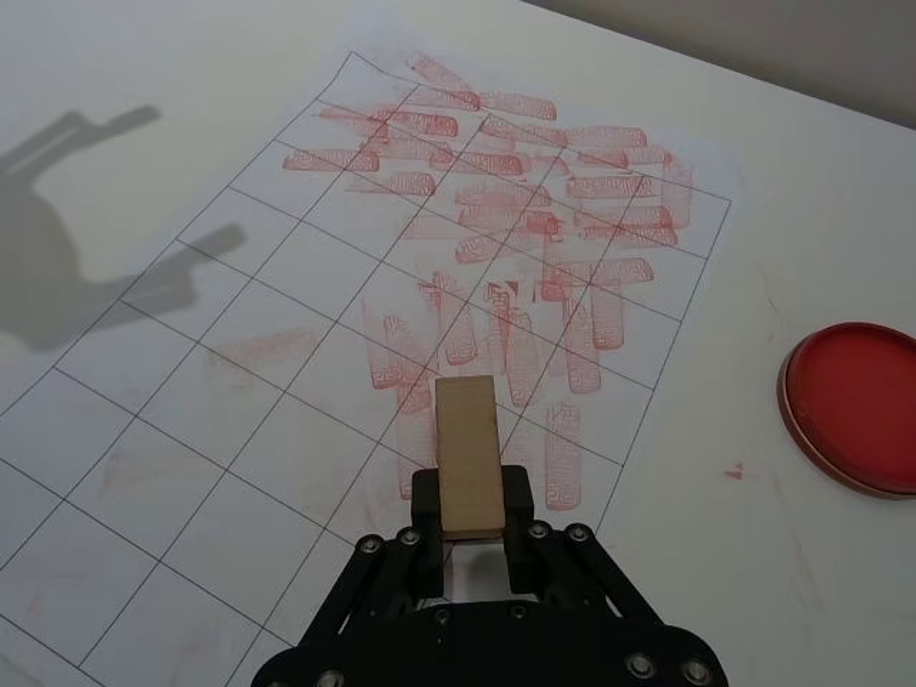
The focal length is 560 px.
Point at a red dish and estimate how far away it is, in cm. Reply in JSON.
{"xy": [849, 410], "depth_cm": 20.5}
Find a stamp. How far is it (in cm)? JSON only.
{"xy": [468, 477], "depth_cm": 16.6}
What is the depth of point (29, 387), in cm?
20.5
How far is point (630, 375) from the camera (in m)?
0.214
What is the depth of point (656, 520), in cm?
19.5
